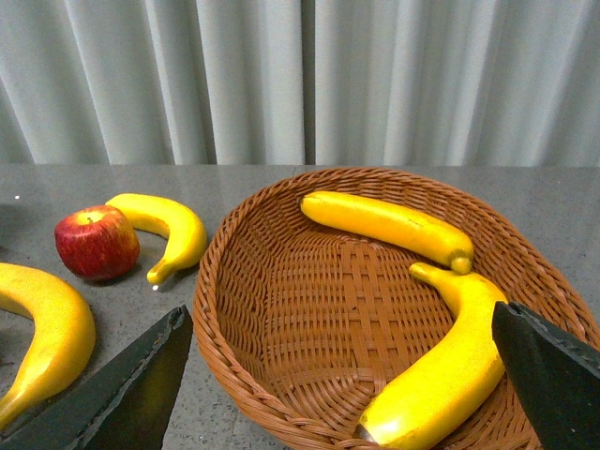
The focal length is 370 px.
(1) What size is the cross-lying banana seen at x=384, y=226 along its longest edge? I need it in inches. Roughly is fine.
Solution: roughly 7 inches
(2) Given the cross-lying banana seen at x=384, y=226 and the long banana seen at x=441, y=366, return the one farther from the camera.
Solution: the cross-lying banana
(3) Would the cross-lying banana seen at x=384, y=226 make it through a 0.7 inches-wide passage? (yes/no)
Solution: no
